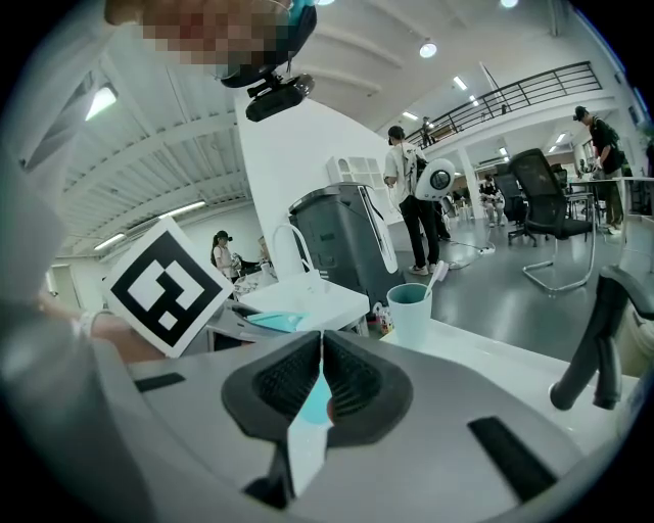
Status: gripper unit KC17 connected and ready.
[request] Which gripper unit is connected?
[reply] KC17
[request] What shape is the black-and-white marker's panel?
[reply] Square, tilted like a diamond
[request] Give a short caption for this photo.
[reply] A gripper's view of a white table with a light teal cup, in a busy open workspace.
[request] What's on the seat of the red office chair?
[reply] The office chair is black, not red, and its seat looks empty.
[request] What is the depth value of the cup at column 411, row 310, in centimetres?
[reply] Close to 22.7 centimetres.
